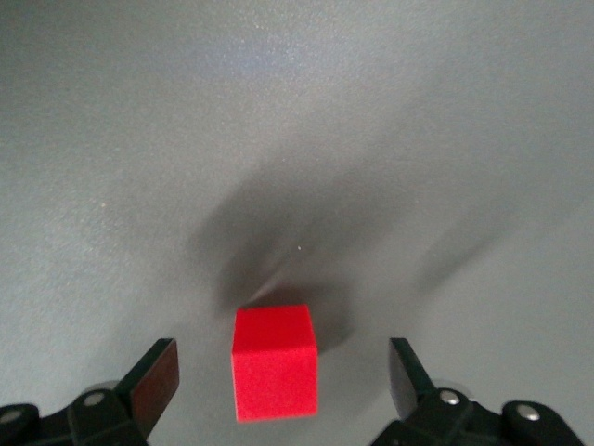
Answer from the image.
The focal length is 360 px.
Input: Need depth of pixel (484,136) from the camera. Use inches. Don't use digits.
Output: Six inches.
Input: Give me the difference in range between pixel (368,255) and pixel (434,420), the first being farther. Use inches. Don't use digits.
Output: Three inches.
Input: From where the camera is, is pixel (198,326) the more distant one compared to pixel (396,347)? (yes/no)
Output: Yes.
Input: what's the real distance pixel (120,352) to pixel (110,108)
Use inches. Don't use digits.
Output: Five inches.
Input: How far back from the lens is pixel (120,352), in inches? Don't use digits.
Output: Seven inches.
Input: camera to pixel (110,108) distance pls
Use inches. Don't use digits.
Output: Six inches.
